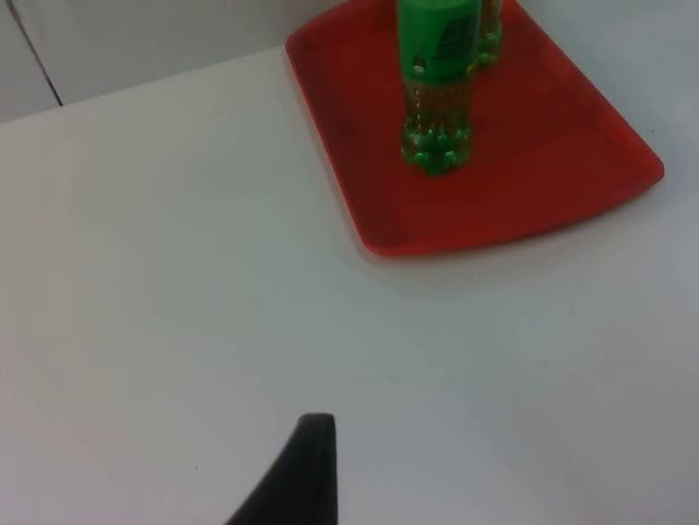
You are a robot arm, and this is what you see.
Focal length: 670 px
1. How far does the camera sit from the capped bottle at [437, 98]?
52.9 cm or so.
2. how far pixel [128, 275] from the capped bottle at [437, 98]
Just about 28.5 cm.
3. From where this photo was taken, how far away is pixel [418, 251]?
About 51.9 cm.
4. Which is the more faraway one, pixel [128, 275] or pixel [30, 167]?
pixel [30, 167]
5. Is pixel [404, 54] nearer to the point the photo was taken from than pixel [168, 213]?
yes
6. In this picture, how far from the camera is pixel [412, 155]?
About 58.2 cm from the camera.
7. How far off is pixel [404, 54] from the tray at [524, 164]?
My estimate is 15.0 cm.
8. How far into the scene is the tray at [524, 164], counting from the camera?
It's roughly 58.3 cm from the lens.
